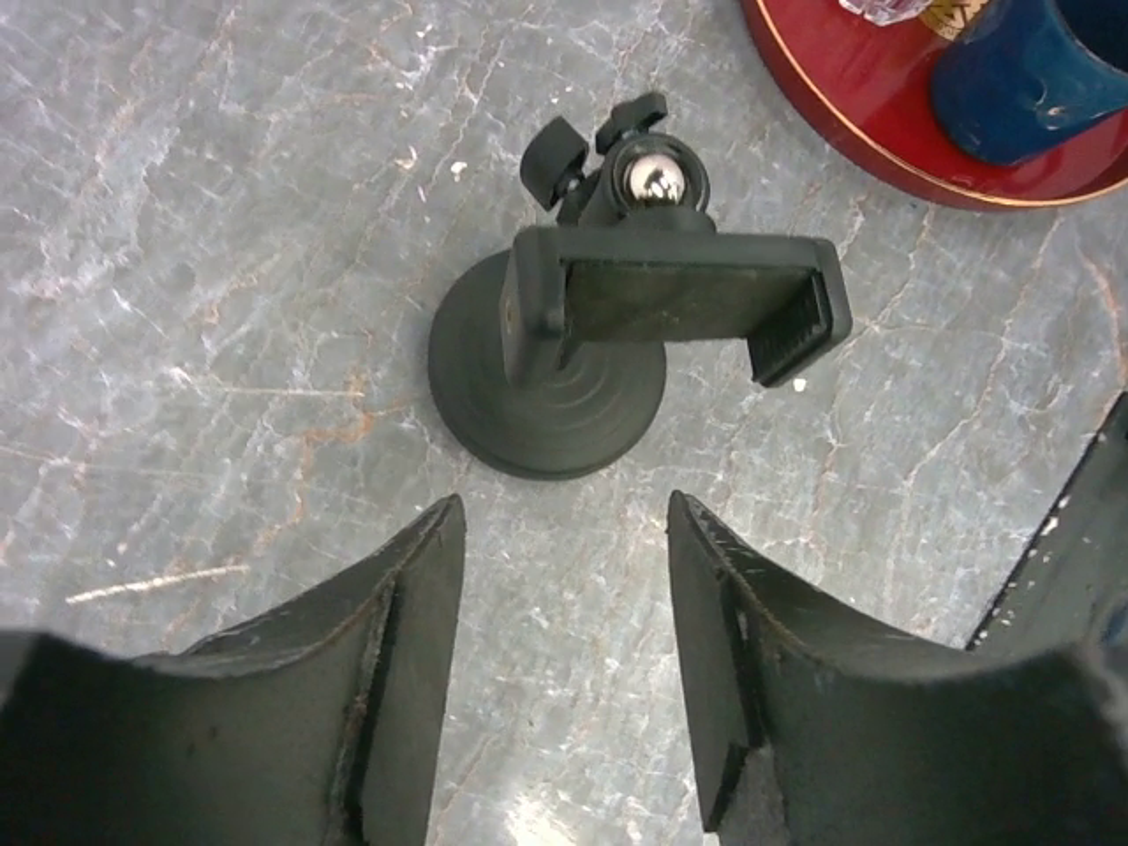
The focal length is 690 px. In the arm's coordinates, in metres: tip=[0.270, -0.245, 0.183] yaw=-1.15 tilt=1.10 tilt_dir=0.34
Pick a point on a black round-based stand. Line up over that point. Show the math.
Black round-based stand: at (566, 427)
Going straight down, the gripper lands at: (514, 545)
Gap right in the image ≈ 0.022 m
Gap up in the image ≈ 0.052 m
Image right, in the arm's axes = (cos(yaw), sin(yaw)) = (cos(-1.15), sin(-1.15)) = (0.408, -0.913)
Image up, in the arm's axes = (-sin(yaw), cos(yaw)) = (0.913, 0.408)
Move = gap right * image right + gap up * image up = 0.022 * (0.408, -0.913) + 0.052 * (0.913, 0.408) = (0.056, 0.001) m
New position = tip + move = (0.270, -0.245) + (0.056, 0.001) = (0.326, -0.244) m
Distance to move = sqrt(0.056^2 + 0.001^2) = 0.056 m
Lined up already (within 0.02 m)? 0.056 >= 0.02, so no
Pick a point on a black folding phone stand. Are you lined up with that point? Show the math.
Black folding phone stand: at (547, 353)
Going straight down, the gripper lands at: (514, 545)
Gap right in the image ≈ -0.006 m (as if seen from straight overhead; perspective puts the point's pixel right of the landing spot)
Gap up in the image ≈ 0.031 m
Image right, in the arm's axes = (cos(yaw), sin(yaw)) = (cos(-1.15), sin(-1.15)) = (0.408, -0.913)
Image up, in the arm's axes = (-sin(yaw), cos(yaw)) = (0.913, 0.408)
Move = gap right * image right + gap up * image up = -0.006 * (0.408, -0.913) + 0.031 * (0.913, 0.408) = (0.026, 0.018) m
New position = tip + move = (0.270, -0.245) + (0.026, 0.018) = (0.296, -0.227) m
Distance to move = sqrt(0.026^2 + 0.018^2) = 0.032 m
Lined up (within 0.02 m)? 0.032 >= 0.02, so no
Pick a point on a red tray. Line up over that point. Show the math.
Red tray: at (852, 74)
Going straight down, the gripper lands at: (514, 545)
Gap right in the image ≈ 0.188 m
Gap up in the image ≈ 0.262 m
Image right, in the arm's axes = (cos(yaw), sin(yaw)) = (cos(-1.15), sin(-1.15)) = (0.408, -0.913)
Image up, in the arm's axes = (-sin(yaw), cos(yaw)) = (0.913, 0.408)
Move = gap right * image right + gap up * image up = 0.188 * (0.408, -0.913) + 0.262 * (0.913, 0.408) = (0.316, -0.065) m
New position = tip + move = (0.270, -0.245) + (0.316, -0.065) = (0.586, -0.310) m
Distance to move = sqrt(0.316^2 + (-0.065)^2) = 0.323 m
Lined up already (within 0.02 m)? 0.323 >= 0.02, so no
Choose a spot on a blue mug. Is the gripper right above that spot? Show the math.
Blue mug: at (1035, 71)
Going straight down, the gripper lands at: (514, 545)
Gap right in the image ≈ 0.245 m
Gap up in the image ≈ 0.221 m
Image right, in the arm's axes = (cos(yaw), sin(yaw)) = (cos(-1.15), sin(-1.15)) = (0.408, -0.913)
Image up, in the arm's axes = (-sin(yaw), cos(yaw)) = (0.913, 0.408)
Move = gap right * image right + gap up * image up = 0.245 * (0.408, -0.913) + 0.221 * (0.913, 0.408) = (0.302, -0.134) m
New position = tip + move = (0.270, -0.245) + (0.302, -0.134) = (0.572, -0.379) m
Distance to move = sqrt(0.302^2 + (-0.134)^2) = 0.330 m
Lined up (within 0.02 m)? 0.330 >= 0.02, so no
